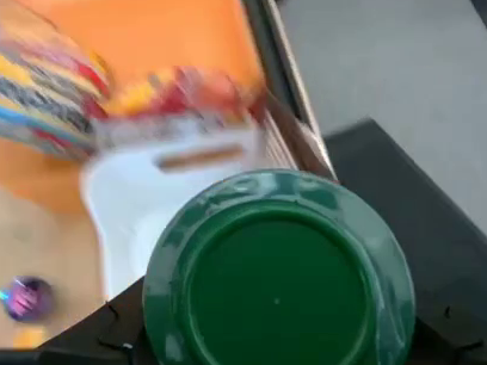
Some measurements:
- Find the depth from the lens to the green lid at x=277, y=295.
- Around 63 millimetres.
